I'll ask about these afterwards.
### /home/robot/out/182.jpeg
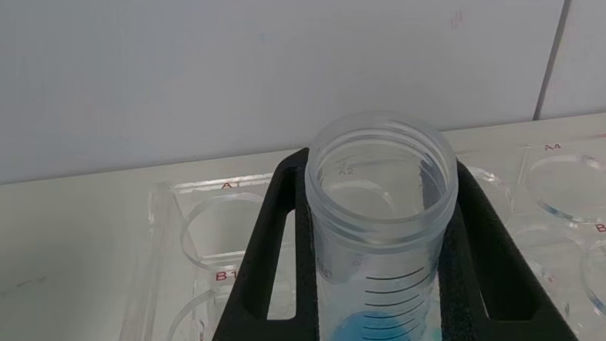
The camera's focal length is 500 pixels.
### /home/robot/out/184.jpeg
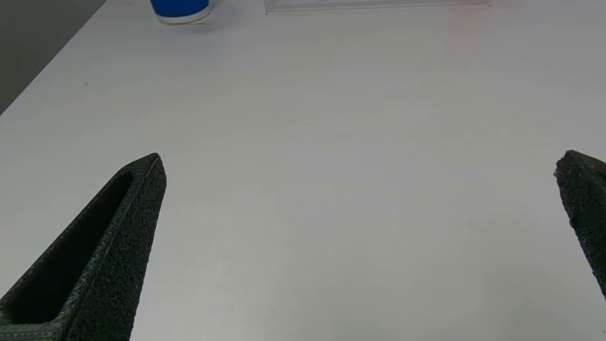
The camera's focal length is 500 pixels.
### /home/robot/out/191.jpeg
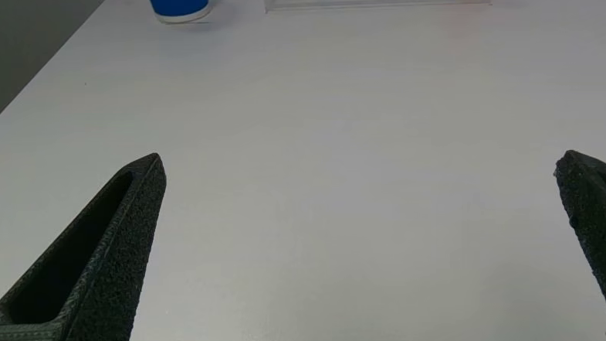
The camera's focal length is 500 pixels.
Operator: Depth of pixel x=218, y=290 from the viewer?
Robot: ~26.1 cm.
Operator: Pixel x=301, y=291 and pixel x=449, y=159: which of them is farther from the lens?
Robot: Pixel x=449, y=159.
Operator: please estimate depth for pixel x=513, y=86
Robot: ~38.8 cm.
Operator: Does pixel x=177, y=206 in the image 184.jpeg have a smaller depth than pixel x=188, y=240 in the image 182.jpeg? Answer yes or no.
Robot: No.
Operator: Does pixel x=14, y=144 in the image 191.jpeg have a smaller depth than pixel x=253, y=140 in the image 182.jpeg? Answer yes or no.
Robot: No.
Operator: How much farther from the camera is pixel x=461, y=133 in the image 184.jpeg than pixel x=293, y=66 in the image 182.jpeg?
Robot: 8.7 cm.
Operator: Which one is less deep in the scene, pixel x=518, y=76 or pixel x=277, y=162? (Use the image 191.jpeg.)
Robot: Pixel x=277, y=162.
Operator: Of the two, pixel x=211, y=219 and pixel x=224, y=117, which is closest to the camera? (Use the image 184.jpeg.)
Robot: Pixel x=211, y=219.
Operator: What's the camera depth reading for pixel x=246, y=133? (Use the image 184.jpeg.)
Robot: ~37.0 cm.
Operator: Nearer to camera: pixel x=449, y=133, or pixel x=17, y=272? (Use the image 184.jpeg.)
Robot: Pixel x=17, y=272.
